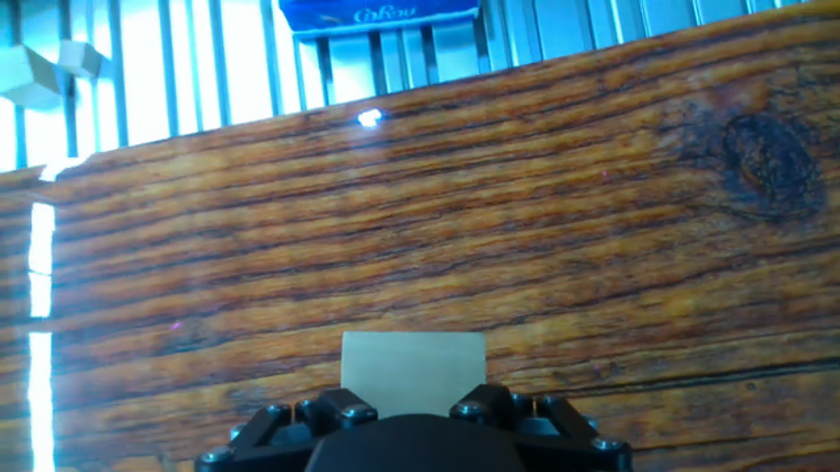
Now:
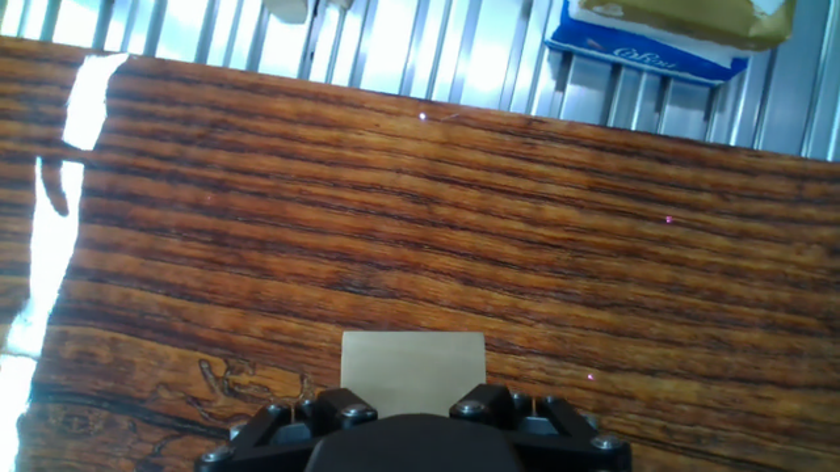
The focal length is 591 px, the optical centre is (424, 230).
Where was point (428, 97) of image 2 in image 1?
[200, 129]
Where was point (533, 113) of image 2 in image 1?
[308, 108]
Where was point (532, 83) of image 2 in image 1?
[297, 80]
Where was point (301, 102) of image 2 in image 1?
[76, 180]
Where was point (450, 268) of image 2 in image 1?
[277, 289]
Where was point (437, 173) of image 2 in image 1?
[231, 200]
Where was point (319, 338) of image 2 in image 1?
[164, 411]
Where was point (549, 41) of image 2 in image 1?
[294, 33]
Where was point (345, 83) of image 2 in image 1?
[115, 145]
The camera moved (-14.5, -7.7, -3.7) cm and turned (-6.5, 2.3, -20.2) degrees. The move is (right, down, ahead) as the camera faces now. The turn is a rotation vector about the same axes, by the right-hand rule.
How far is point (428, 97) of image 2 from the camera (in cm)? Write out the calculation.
In image 1: (200, 129)
Lens distortion: small
Corrected for the turn = (200, 129) rotated by (6.5, -2.3, 20.2) degrees = (228, -22)
Parallax in x = 228 - 428 = -200 px
Pixels from centre = 228 - 424 = -196 px
Depth = (focal length * move right - pixels from centre * move ahead) / parallax = (591 * (-14.5) - (-196) * (-3.7)) / (-200) = (-8569.5 - 725.2) / (-200) = -9294.7 / (-200) = 46.5 cm
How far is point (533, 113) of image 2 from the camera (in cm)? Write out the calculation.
In image 1: (308, 108)
Lens distortion: small
Corrected for the turn = (308, 108) rotated by (6.5, -2.3, 20.2) degrees = (343, -2)
Parallax in x = 343 - 533 = -190 px
Pixels from centre = 343 - 424 = -81 px
Depth = (focal length * move right - pixels from centre * move ahead) / parallax = (591 * (-14.5) - (-81) * (-3.7)) / (-190) = (-8569.5 - 299.7) / (-190) = -8869.2 / (-190) = 46.7 cm
